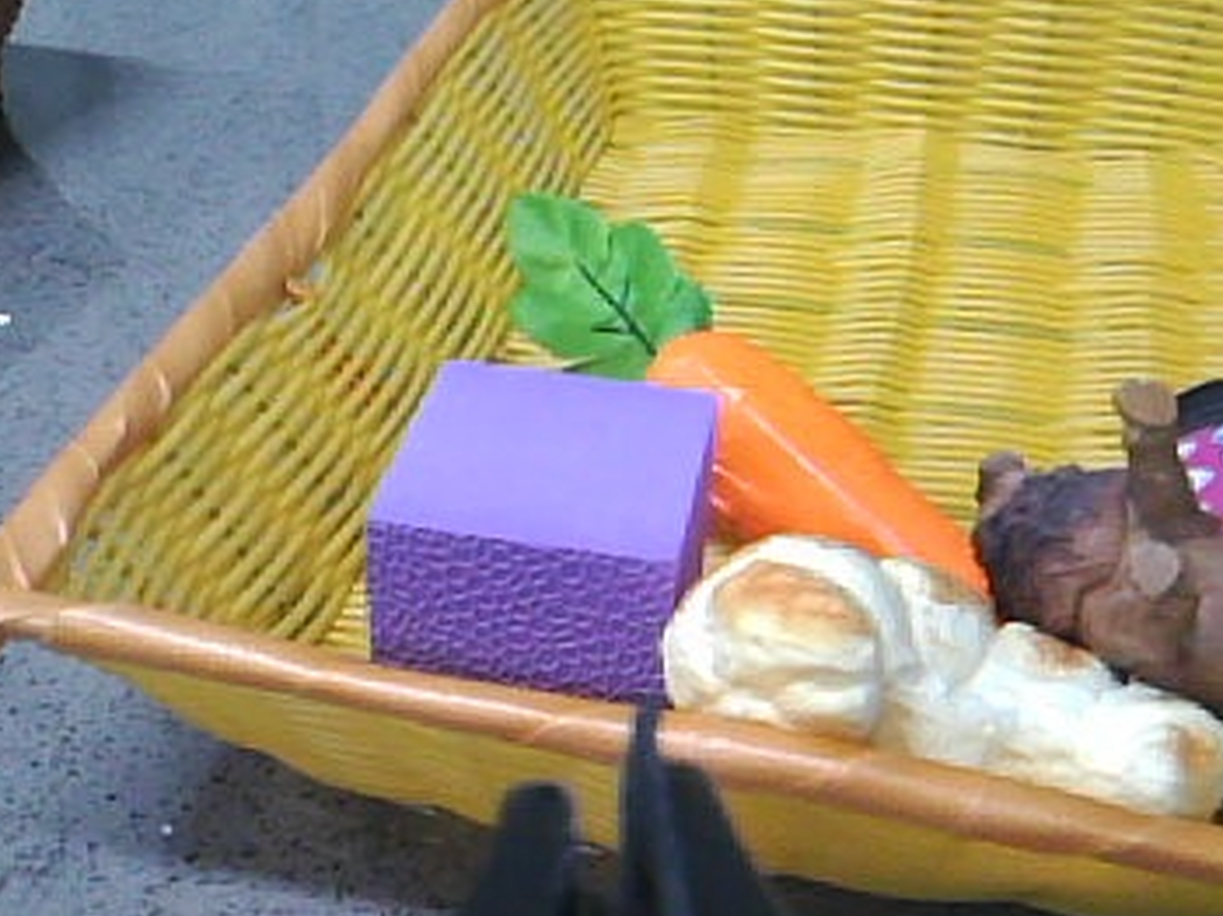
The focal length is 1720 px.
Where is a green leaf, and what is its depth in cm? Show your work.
Pixel: (602, 302)
Endpoints: (515, 262), (702, 328)
Apparent size = sqrt((702 - 515)^2 + (328 - 262)^2) = 198 px
True size: about 5.1 cm
Depth = focal length * true size / apparent size = 1720 * 5.1 / 198 = 44.3 cm
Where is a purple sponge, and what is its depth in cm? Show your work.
Pixel: (539, 505)
Endpoints: (375, 502), (699, 552)
Apparent size = sqrt((699 - 375)^2 + (552 - 502)^2) = 328 px
True size: about 6.1 cm
Depth = focal length * true size / apparent size = 1720 * 6.1 / 328 = 32.0 cm
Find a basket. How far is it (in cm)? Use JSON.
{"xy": [990, 173], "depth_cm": 58.4}
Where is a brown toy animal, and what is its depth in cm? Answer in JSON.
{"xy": [1105, 557], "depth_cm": 31.2}
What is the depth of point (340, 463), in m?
0.42
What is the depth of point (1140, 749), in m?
0.29
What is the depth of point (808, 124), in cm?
60.7
